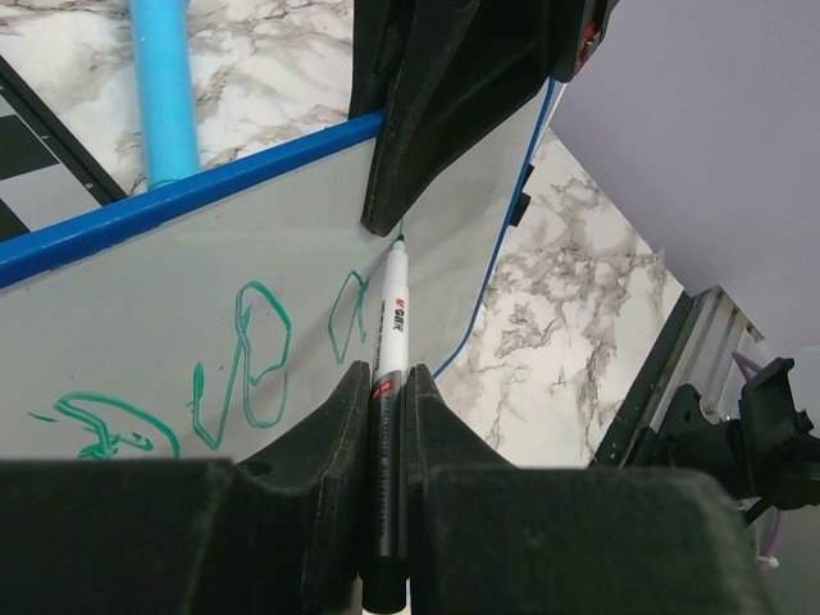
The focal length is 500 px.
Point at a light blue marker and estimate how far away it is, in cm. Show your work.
Location: (155, 44)
Edges: (139, 94), (191, 91)
Apparent size = √((191 − 139)² + (94 − 91)²) = 52 px
True size ≈ 3.1 cm
Depth = focal length × true size / apparent size = 500 × 3.1 / 52 = 29.8 cm
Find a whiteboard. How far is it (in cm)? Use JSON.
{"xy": [195, 338], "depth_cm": 12.8}
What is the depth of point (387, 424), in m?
0.097
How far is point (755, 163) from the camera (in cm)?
56.3
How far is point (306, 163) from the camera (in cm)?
12.9
